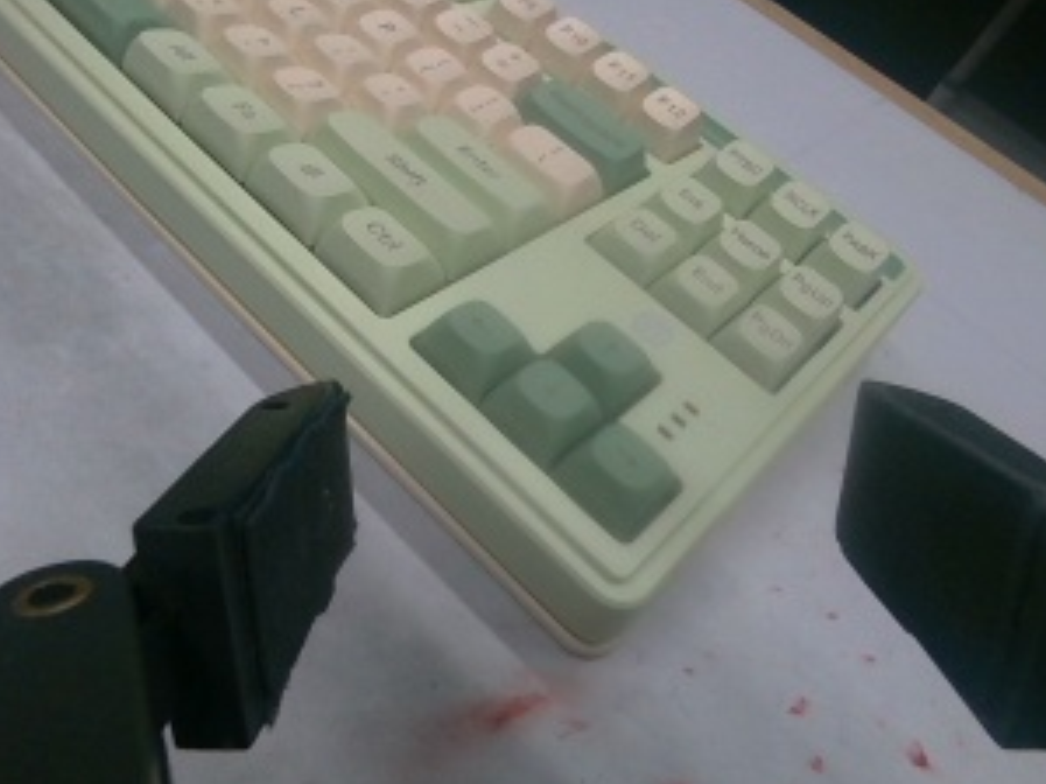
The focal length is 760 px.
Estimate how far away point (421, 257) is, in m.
0.156
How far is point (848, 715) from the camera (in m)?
0.156
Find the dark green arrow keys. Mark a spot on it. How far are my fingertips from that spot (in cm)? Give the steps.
Where the fingertips would meet: pixel (597, 453), depth ≈ 11.2 cm
Dark green arrow keys: pixel (550, 393), depth ≈ 14.4 cm
Forward = object depth − fingertip depth = 14.4 − 11.2 = 3.2 cm
Right of the fingertips ≈ -0.6 cm
Down from the fingertips ≈ -0.9 cm
Straight-line distance = √(forward² + right² + down²) = √(3.2² + (-0.6)² + (-0.9)²) = 3.4 cm
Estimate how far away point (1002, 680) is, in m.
0.076
